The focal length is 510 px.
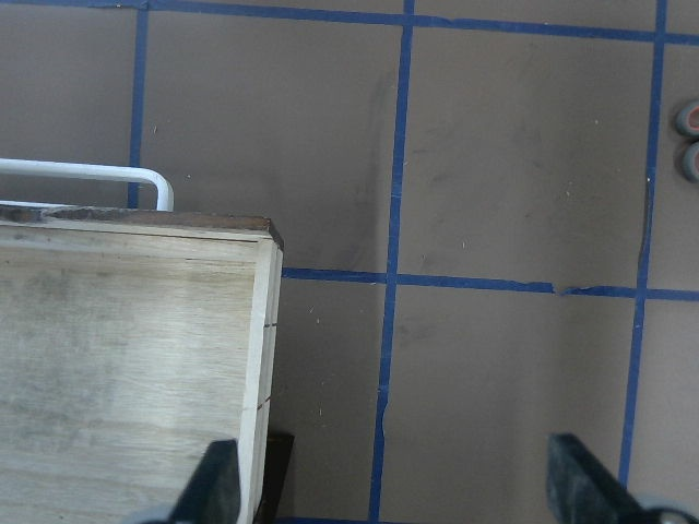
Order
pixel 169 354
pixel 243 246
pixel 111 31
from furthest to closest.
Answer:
pixel 111 31
pixel 169 354
pixel 243 246

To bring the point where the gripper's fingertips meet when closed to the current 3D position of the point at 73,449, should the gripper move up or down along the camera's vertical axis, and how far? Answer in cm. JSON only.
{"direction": "down", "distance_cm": 7.2}

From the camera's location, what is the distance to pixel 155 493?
35.2 cm

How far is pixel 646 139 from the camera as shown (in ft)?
1.552

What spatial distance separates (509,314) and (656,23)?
0.998 feet

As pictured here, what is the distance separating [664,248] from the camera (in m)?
0.478

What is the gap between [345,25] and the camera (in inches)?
18.26

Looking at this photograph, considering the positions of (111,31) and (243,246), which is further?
(111,31)

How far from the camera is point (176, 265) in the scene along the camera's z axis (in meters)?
0.372

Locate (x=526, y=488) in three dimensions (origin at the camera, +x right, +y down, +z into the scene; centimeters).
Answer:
(16.9, 21.6, 48.6)

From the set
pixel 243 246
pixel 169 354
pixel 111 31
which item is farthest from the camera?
pixel 111 31

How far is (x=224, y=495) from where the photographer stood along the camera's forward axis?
0.130m

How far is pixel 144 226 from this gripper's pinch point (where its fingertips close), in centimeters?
22.5

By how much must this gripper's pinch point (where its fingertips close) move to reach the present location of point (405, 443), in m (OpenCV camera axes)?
(0.040, 0.113, 0.321)

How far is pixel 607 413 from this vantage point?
48.4 centimetres

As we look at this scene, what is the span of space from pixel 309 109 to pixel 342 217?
104mm

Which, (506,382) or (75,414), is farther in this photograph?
(506,382)

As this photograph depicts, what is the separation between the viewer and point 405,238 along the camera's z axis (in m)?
0.474

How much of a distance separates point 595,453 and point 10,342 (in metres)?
0.511

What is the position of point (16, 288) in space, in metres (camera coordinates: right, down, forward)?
(-0.243, 0.018, 0.367)

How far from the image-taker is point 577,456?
12.8 centimetres

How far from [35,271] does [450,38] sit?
39.8cm

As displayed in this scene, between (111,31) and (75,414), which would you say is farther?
(111,31)

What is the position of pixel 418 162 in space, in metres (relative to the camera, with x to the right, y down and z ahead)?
(0.063, -0.095, 0.471)

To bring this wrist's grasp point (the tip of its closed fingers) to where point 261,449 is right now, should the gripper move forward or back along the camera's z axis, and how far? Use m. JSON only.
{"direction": "forward", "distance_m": 0.188}

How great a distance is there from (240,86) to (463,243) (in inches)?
9.92

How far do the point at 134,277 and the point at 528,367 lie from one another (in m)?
0.355
